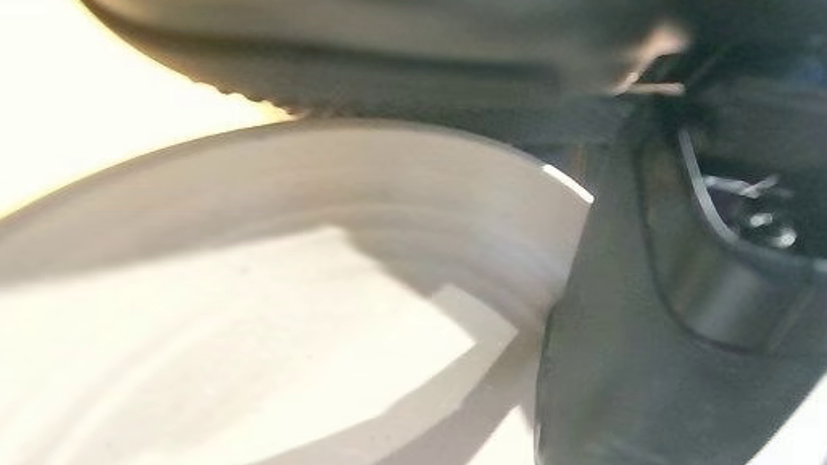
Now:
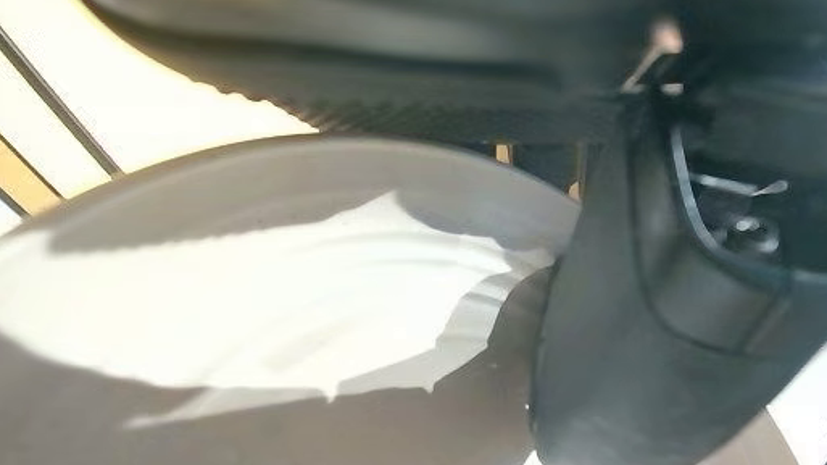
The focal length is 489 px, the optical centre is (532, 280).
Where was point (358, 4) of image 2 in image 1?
moved
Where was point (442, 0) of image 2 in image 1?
moved
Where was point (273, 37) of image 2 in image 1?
on the gripper
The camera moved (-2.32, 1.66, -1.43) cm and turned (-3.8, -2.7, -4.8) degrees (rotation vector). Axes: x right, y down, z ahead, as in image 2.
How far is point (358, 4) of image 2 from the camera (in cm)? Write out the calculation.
Same point in image 1: it moved, so can't triangulate
Depth ≈ 8.6 cm
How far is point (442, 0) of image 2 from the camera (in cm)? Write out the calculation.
Same point in image 1: it moved, so can't triangulate
Depth ≈ 8.4 cm
